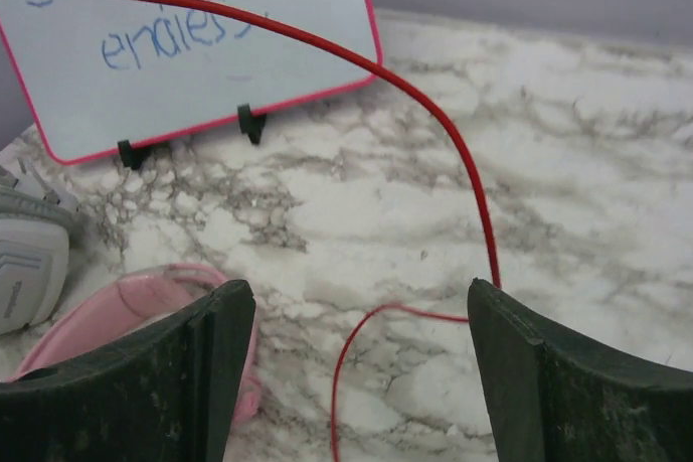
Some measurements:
**How far forward along the tool axis does the pink headphones at pixel [147, 294] sit relative to the gripper's fingertips, in centimeters?**
11.5cm

**Which way to the pink headphones at pixel [147, 294] from the tool tip, left or right?**
Left

